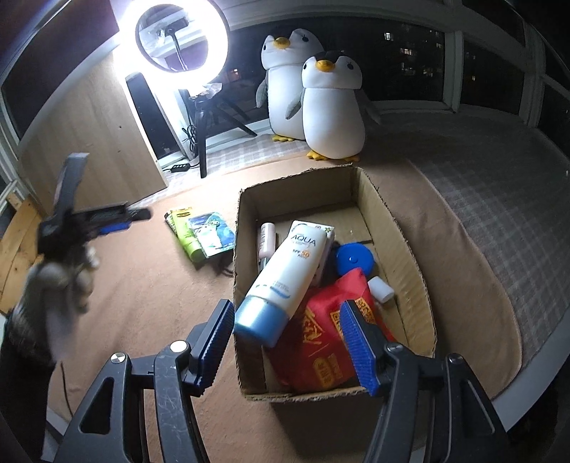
Prompt: More than 170 mm between the camera and the spot at pixel x=121, y=282? (yes/no)
Response: yes

Prompt: how far away is the spot at pixel x=279, y=337 from the spot at pixel x=270, y=119
Report lengths in mm.
Response: approximately 473 mm

Prompt: The spot at pixel x=270, y=119 is less than 630 mm from camera, true? (yes/no)
Response: yes

Prompt: Taking 900 mm as the threshold, is the spot at pixel x=208, y=124 beyond it from the camera? (yes/no)
Response: no

